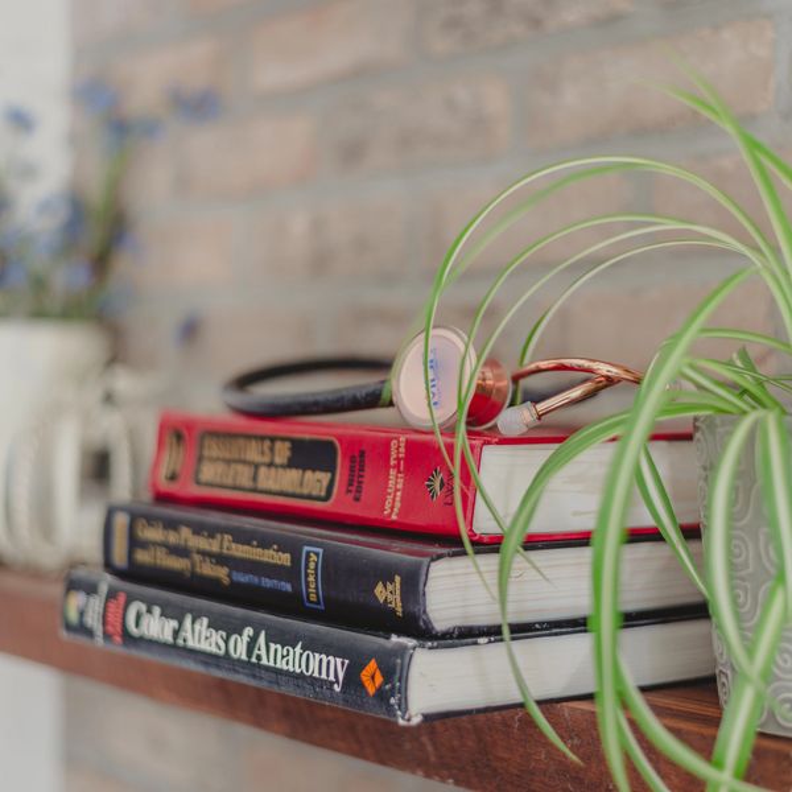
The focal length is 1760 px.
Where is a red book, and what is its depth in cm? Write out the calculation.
Location: (392, 475)
Edges: (155, 460), (693, 495)
Size in the image = √((693 - 155)² + (495 - 460)²) = 539 px
Physical size ≈ 28.9 cm
Depth = focal length × physical size / size in the image = 1760 × 28.9 / 539 = 94.4 cm
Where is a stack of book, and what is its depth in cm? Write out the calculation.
Location: (380, 566)
Edges: (74, 572), (697, 593)
Size in the image = √((697 - 74)² + (593 - 572)²) = 623 px
Physical size ≈ 32.7 cm
Depth = focal length × physical size / size in the image = 1760 × 32.7 / 623 = 92.4 cm
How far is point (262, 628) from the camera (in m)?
0.932
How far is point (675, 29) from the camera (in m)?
1.125
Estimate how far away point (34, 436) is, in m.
1.344
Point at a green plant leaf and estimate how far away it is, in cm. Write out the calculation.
Location: (619, 511)
Edges: (615, 780), (734, 273)
Size in the image = √((734 - 615)² + (780 - 273)²) = 521 px
Physical size ≈ 21.3 cm
Depth = focal length × physical size / size in the image = 1760 × 21.3 / 521 = 72.0 cm
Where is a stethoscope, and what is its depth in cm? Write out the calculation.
Location: (425, 390)
Edges: (223, 390), (639, 382)
Size in the image = √((639 - 223)² + (390 - 382)²) = 416 px
Physical size ≈ 22.2 cm
Depth = focal length × physical size / size in the image = 1760 × 22.2 / 416 = 93.9 cm
